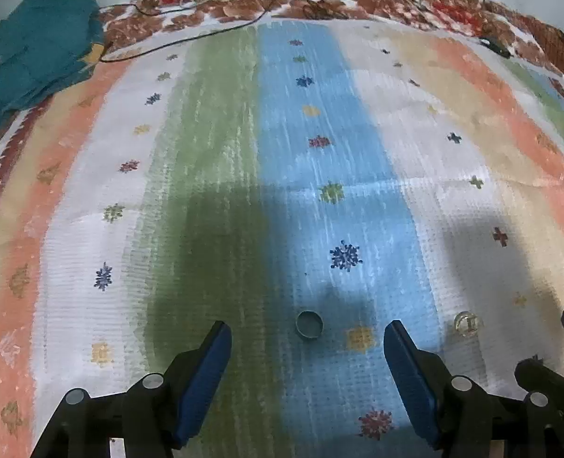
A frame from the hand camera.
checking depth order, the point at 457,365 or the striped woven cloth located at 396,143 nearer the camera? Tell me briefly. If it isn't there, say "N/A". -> The point at 457,365, I think.
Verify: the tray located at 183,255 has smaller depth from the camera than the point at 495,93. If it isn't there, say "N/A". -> N/A
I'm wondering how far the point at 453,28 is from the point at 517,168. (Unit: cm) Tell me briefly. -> Just about 48.2 centimeters.
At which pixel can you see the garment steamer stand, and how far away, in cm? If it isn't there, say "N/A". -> N/A
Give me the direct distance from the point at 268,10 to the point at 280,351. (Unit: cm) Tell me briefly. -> Close to 61.2 centimeters.
